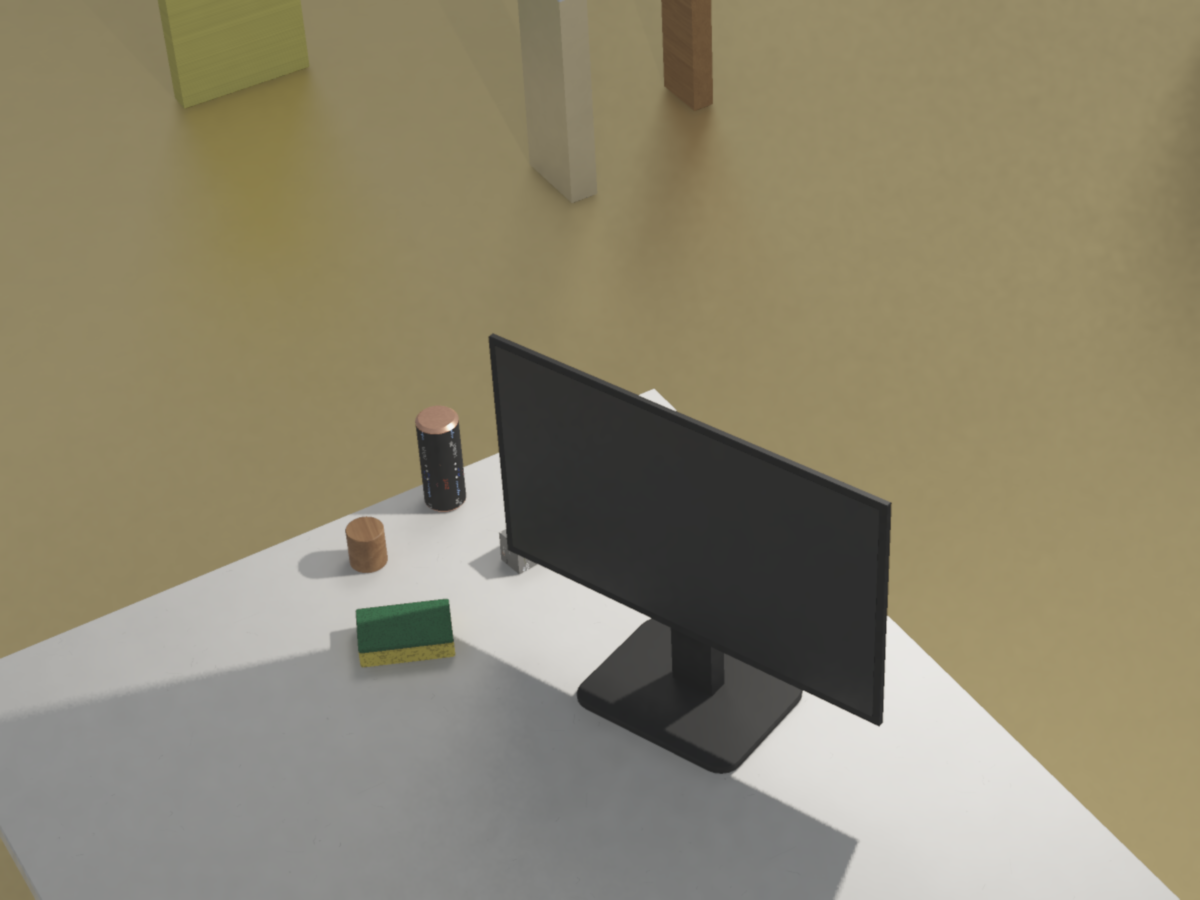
Measured point to point, the cylinder at x=366, y=544 and the can at x=441, y=458 are 0.14 meters apart.
Relative to the camera, the monitor at x=694, y=558 sits at a depth of 2.73 meters.
The distance separating the monitor at x=694, y=558 and the sponge at x=404, y=632 is roughly 0.40 meters.
From the lens, the cylinder at x=366, y=544 is about 3.04 meters away.
Of the spot at x=403, y=477 and the sponge at x=404, y=632, the more remote from the camera is the spot at x=403, y=477.
Seen from the camera, the can at x=441, y=458 lies at a depth of 3.09 meters.
The camera's distance to the spot at x=722, y=722 comes out to 2.84 meters.
